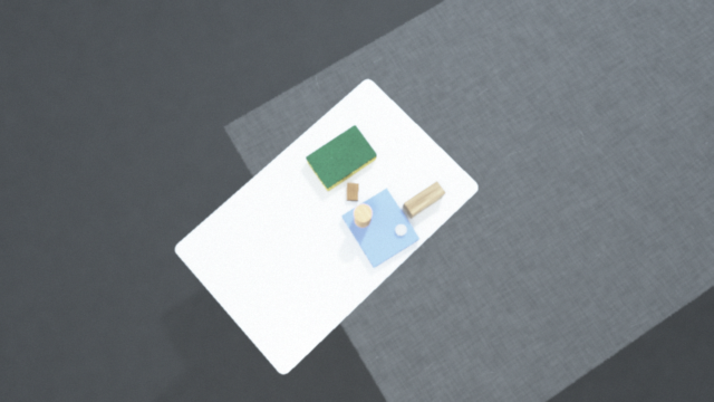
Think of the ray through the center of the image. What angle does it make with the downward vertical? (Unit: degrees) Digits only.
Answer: 12
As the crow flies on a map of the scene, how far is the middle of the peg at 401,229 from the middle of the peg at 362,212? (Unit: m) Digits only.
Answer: 0.072
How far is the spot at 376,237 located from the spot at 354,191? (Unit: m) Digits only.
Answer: 0.096
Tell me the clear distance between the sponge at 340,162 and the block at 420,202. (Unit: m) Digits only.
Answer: 0.102
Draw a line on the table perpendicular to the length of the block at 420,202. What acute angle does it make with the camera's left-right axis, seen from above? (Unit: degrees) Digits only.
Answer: 58
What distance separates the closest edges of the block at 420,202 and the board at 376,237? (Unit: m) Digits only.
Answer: 0.008
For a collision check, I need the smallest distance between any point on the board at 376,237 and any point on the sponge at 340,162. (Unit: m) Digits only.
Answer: 0.054
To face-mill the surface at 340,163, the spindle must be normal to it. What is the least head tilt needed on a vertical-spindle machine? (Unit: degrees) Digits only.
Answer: 0
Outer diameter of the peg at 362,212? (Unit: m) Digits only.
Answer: 0.032
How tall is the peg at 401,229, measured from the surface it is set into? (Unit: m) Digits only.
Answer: 0.006
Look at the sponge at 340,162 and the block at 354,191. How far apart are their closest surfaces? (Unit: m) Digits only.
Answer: 0.007
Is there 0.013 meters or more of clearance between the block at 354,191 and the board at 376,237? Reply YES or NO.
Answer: NO.
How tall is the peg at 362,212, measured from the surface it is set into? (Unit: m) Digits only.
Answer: 0.060
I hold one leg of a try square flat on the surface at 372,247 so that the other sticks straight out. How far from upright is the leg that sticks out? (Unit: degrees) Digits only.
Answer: 0
